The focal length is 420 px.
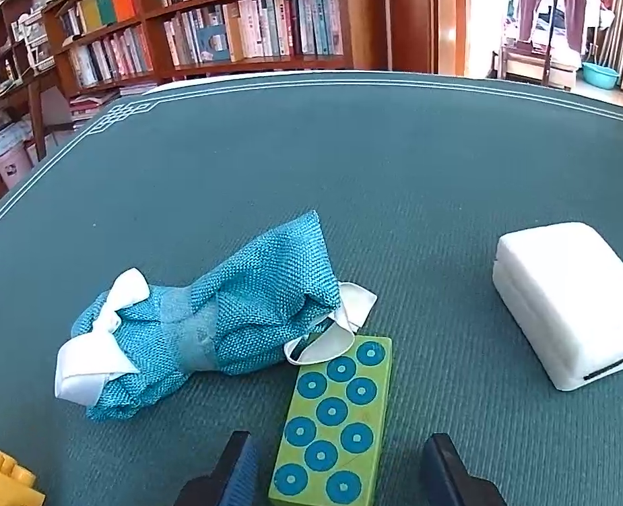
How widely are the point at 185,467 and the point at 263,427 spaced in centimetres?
3.1

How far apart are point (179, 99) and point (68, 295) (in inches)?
11.30

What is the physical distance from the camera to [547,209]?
19.8 centimetres

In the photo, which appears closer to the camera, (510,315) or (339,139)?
(510,315)

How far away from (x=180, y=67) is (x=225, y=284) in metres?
1.541

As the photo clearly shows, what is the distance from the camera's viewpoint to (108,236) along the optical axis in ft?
0.792

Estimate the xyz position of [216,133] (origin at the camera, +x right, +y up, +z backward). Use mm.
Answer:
(-77, 99, -322)

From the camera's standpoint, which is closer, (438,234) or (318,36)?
(438,234)

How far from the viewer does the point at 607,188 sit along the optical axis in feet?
0.686

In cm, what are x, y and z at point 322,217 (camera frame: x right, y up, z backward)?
(0.6, 1.8, -21.4)

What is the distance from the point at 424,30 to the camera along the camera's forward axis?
1091mm

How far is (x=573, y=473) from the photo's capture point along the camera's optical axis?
0.099 metres

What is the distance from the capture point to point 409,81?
0.354 meters

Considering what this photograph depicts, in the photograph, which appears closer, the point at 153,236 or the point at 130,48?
the point at 153,236

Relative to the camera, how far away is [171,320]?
0.434 feet

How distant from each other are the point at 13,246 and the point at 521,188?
35.8cm

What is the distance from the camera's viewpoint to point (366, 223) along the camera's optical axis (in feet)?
0.674
